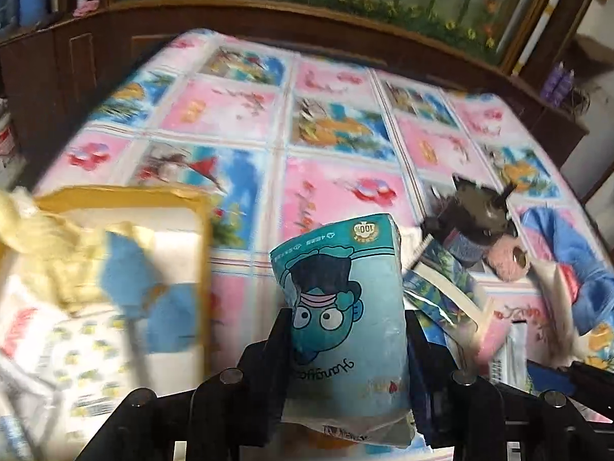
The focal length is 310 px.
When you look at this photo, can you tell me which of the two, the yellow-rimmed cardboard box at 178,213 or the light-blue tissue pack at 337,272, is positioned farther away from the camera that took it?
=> the yellow-rimmed cardboard box
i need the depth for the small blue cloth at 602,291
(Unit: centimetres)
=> 23.3 cm
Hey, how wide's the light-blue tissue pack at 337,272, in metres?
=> 0.039 m
